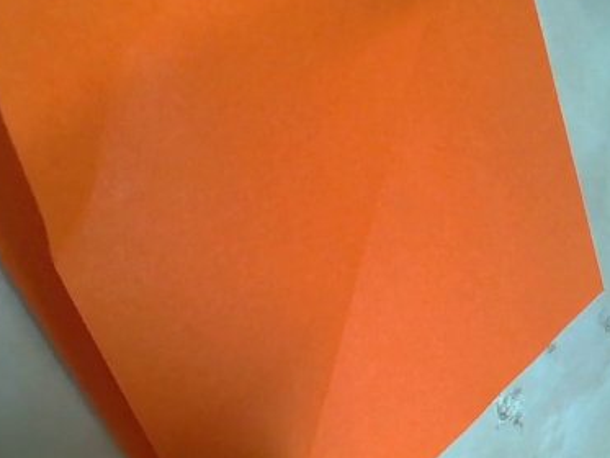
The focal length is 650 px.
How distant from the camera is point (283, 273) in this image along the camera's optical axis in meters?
0.087

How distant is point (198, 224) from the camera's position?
8.0 cm

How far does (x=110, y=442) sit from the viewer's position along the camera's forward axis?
0.250 feet

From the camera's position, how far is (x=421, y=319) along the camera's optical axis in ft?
0.344

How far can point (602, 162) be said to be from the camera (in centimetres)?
13.7

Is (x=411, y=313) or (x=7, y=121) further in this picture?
(x=411, y=313)

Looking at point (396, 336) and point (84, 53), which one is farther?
point (396, 336)

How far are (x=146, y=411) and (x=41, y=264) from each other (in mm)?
22

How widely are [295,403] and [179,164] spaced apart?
0.122 ft

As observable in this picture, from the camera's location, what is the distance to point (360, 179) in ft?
0.312

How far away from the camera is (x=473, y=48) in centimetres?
10.8

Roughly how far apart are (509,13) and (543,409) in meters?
0.076

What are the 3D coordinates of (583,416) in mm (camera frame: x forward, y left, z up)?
(138, -60, -41)

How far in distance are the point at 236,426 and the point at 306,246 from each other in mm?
26

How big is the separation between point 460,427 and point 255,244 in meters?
0.057

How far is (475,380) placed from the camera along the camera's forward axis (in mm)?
116

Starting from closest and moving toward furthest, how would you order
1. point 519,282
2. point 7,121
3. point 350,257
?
point 7,121, point 350,257, point 519,282

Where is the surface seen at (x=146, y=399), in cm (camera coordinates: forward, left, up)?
(7.7, 2.0, -2.1)

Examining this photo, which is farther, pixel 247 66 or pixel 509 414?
pixel 509 414

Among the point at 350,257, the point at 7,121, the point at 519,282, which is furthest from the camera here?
the point at 519,282

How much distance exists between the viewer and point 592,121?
13.4 cm

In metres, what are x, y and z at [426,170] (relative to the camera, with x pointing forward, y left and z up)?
(0.103, -0.019, 0.009)

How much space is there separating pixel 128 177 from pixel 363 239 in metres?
0.037
